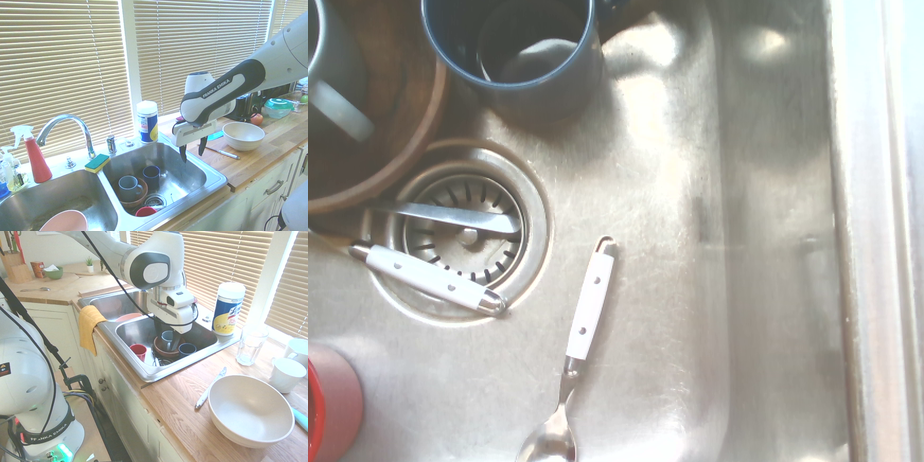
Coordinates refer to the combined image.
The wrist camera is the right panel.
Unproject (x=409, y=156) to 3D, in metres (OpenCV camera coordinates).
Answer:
(-0.118, -0.043, 0.372)

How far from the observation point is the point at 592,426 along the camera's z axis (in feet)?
1.42

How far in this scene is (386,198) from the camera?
0.44 meters

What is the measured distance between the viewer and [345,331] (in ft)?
1.44

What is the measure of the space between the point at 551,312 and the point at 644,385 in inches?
3.16

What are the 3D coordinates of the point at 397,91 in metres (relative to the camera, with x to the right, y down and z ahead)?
(-0.137, -0.088, 0.409)

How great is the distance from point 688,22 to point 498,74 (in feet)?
0.45

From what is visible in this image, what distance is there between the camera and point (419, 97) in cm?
40.5

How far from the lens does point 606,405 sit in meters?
0.44

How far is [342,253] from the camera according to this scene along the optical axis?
441 mm

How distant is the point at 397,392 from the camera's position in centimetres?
43.4

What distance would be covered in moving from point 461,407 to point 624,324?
0.12 m

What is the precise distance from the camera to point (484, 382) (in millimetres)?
434

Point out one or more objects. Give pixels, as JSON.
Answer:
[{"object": "basin floor", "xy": [738, 249]}, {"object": "white-handled spoon", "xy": [578, 345]}]

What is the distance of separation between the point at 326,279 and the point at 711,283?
0.26 meters
